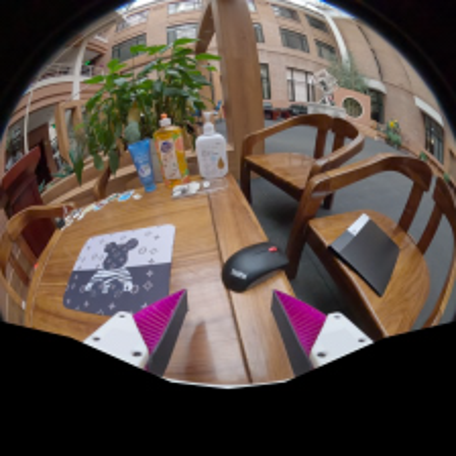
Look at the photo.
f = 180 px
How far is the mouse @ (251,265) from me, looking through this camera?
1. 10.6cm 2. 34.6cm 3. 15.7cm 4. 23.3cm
4.
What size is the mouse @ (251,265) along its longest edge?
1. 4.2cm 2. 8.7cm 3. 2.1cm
2.
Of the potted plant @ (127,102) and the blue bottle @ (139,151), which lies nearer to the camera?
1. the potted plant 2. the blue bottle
2.
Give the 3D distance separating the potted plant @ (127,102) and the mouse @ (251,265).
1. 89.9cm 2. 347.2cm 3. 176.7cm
1.
